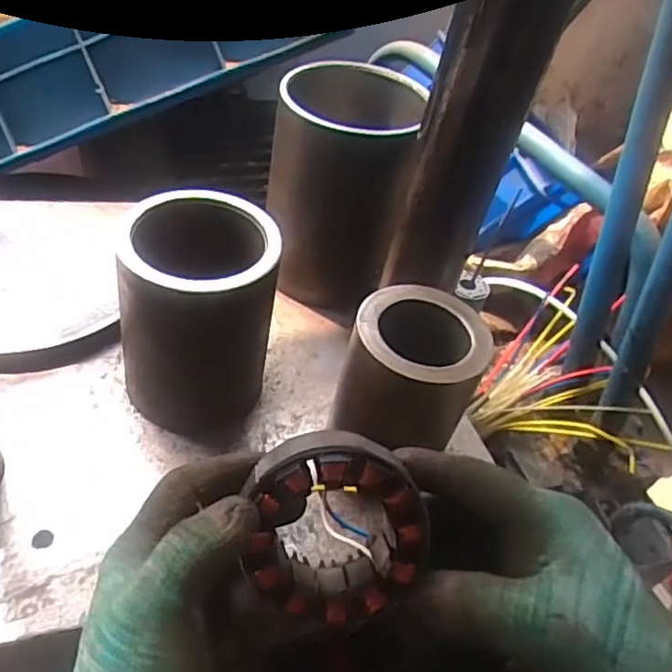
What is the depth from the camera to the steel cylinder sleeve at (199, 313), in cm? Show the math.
Edge pixels: (208, 189), (172, 432)
Real size across the line of sight ≈ 18.7 cm
Apparent size = √((208 − 172)² + (432 − 189)²) = 246 px
Focal length ≈ 630 px
Distance = focal length × real size / apparent size = 630 × 18.7 / 246 = 47.9 cm
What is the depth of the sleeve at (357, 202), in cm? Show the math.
Edge pixels: (359, 61), (308, 306)
Real size across the line of sight ≈ 23.4 cm
Apparent size = √((359 − 308)² + (306 − 61)²) = 250 px
Distance = focal length × real size / apparent size = 630 × 23.4 / 250 = 59.0 cm
